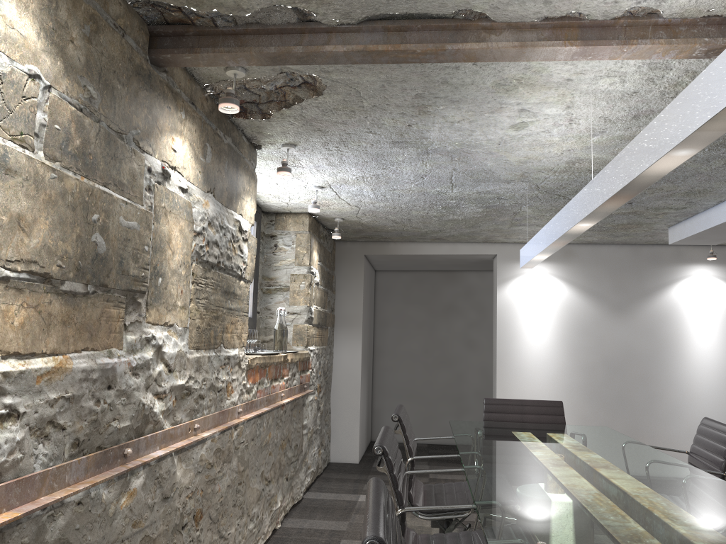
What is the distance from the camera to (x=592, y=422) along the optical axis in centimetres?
583

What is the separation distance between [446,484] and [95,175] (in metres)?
2.37

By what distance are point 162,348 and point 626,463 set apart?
1.83 meters

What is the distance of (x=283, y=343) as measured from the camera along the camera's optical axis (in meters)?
4.17

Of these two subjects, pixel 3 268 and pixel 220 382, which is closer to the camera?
pixel 3 268

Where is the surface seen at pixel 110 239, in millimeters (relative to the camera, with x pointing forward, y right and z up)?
(1765, -709, 93)

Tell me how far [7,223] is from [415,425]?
642 centimetres

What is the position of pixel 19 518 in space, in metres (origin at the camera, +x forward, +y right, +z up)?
(1.29, -0.70, -0.50)

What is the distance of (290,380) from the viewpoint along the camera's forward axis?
4141 mm

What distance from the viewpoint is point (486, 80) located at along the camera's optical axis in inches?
93.0

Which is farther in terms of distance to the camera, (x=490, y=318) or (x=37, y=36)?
(x=490, y=318)

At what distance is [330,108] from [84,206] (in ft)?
4.35

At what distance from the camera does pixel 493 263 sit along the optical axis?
675 cm

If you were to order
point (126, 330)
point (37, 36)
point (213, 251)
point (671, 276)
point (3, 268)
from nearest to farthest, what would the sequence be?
point (3, 268)
point (37, 36)
point (126, 330)
point (213, 251)
point (671, 276)

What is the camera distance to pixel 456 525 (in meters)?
2.84

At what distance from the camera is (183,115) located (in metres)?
2.29

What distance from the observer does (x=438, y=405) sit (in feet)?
24.0

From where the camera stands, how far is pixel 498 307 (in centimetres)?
603

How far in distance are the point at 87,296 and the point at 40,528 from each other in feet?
1.87

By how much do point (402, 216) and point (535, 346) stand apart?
2.02 metres

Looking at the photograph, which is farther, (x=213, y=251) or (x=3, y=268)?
(x=213, y=251)

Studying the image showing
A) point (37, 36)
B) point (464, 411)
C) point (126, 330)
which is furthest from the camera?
point (464, 411)

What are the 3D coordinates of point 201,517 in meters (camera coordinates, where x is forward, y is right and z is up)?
(2.55, -0.65, -1.00)
